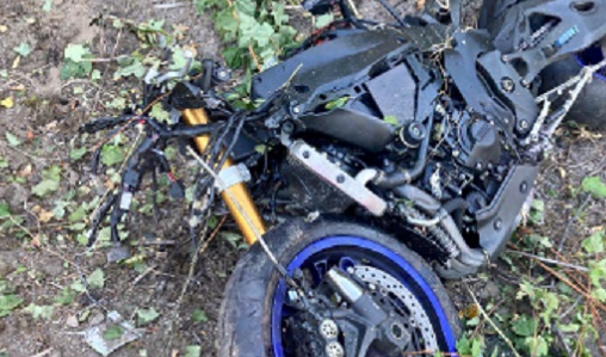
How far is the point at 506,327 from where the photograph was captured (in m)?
3.59

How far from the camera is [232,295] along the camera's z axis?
2.90m

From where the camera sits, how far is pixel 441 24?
3.80m

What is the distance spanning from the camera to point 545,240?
392 cm

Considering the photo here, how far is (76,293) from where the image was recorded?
363 cm

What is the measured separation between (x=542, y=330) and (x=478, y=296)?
1.07 feet

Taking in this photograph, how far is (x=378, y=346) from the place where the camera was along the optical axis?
114 inches

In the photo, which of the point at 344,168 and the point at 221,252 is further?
the point at 221,252

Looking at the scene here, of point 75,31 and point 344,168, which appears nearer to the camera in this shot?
point 344,168

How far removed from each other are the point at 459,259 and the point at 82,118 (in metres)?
2.04

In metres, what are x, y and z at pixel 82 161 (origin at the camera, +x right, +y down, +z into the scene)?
(-1.07, -0.08, 4.04)

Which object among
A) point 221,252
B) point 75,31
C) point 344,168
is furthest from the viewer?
point 75,31

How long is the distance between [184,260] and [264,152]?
2.85 ft

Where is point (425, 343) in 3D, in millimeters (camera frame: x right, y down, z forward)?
(487, 657, 3151)

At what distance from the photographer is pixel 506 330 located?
3.59 m

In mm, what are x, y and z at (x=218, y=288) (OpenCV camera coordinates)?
(-375, 493, 3626)

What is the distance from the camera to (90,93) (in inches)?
167

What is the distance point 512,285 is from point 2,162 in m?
2.53

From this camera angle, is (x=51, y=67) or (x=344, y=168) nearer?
(x=344, y=168)

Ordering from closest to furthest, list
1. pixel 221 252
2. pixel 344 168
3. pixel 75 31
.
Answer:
1. pixel 344 168
2. pixel 221 252
3. pixel 75 31

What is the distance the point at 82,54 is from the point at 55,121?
1.33 ft

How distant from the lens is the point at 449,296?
3475 mm

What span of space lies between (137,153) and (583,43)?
2.32m
